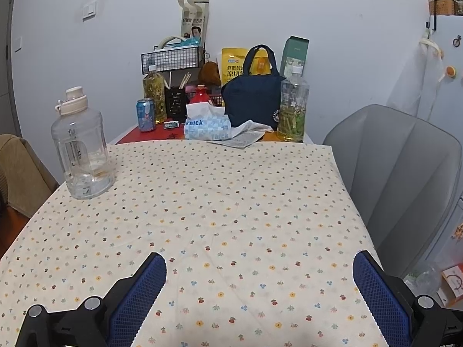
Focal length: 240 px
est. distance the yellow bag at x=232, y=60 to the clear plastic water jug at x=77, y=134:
26 inches
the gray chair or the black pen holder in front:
The gray chair
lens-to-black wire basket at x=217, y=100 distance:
36 inches
